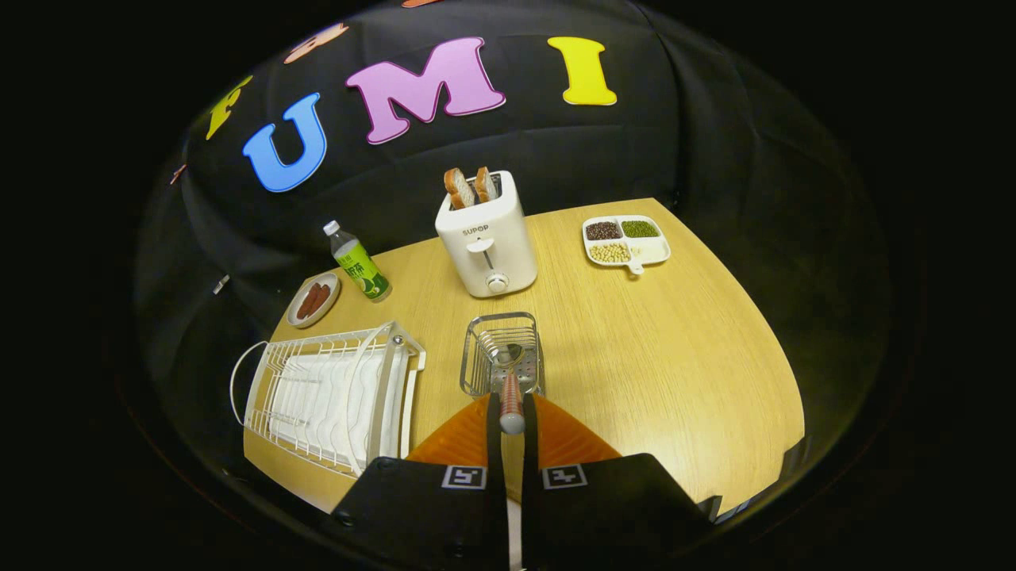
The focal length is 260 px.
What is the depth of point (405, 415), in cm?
27.9
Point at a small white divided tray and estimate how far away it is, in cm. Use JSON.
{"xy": [647, 248], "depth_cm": 40.8}
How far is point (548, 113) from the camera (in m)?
0.48
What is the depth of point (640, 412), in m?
0.23
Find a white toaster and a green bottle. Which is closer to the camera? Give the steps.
White toaster: pixel (481, 231), depth ≈ 32.3 cm
Green bottle: pixel (354, 260), depth ≈ 41.7 cm
Depths: 32.3 < 41.7
Closer: white toaster
